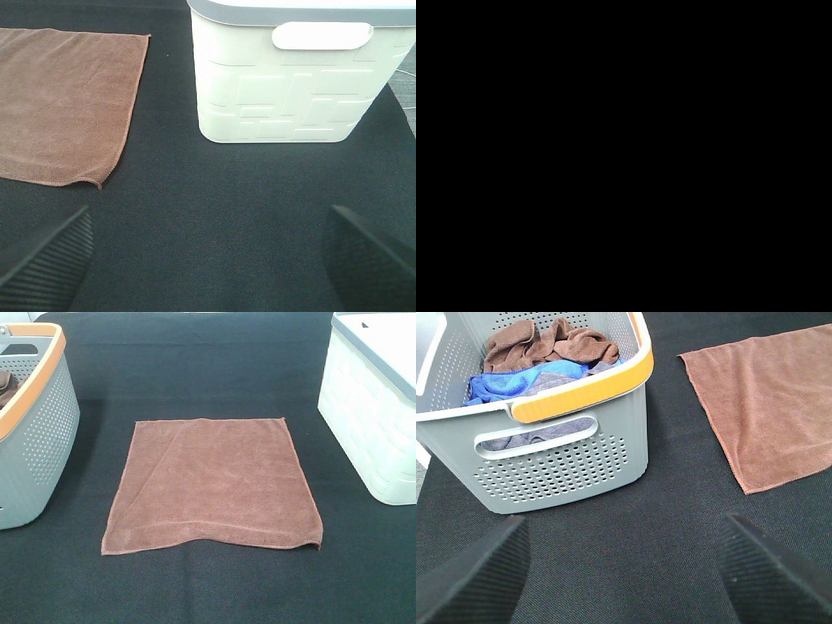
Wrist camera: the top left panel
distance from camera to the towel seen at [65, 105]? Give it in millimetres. Around 491 mm.
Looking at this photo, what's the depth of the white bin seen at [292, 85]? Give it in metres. 0.353 m.
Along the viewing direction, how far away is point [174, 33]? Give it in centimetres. Its depth is about 61.4 cm.
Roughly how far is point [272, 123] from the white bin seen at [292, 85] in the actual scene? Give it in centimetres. About 6.9 cm apart.
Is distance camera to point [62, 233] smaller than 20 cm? Yes.
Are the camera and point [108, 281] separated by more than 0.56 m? No.
